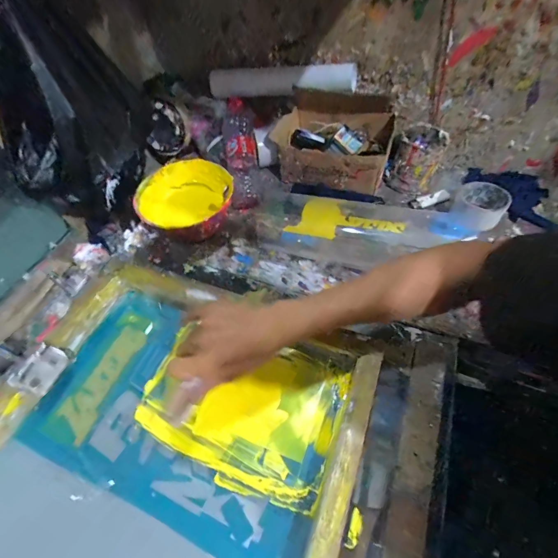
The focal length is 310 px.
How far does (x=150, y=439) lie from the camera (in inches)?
15.96

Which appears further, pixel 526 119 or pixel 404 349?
pixel 526 119

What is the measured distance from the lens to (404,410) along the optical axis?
0.420 metres

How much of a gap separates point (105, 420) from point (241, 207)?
43.2 centimetres

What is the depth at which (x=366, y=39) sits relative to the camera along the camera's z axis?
1.816 feet

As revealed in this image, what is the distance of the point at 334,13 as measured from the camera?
52.3 cm

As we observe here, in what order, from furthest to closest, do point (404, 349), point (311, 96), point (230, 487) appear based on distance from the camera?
point (311, 96), point (404, 349), point (230, 487)

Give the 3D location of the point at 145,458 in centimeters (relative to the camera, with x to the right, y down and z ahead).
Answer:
(-16.9, 22.7, 39.4)

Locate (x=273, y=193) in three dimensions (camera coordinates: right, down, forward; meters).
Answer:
(-0.010, -0.162, 0.588)

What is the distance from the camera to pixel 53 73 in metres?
0.451

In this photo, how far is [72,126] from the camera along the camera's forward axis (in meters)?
0.494

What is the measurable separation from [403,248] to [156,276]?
16.67 inches

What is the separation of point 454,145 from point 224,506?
0.713 metres

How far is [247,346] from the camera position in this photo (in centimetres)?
33.7

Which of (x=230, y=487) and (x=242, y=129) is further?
(x=242, y=129)

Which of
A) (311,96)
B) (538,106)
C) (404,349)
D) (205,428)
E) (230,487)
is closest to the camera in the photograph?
(230,487)

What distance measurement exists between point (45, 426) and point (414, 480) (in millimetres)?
484

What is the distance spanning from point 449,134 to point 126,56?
0.652 meters

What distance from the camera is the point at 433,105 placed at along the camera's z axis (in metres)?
0.595

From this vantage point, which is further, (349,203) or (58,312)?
(349,203)

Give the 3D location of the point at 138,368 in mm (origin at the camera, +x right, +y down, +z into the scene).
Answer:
(-206, 131, 457)

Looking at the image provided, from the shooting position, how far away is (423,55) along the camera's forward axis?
528 mm

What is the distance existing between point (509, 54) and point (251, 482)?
0.705m
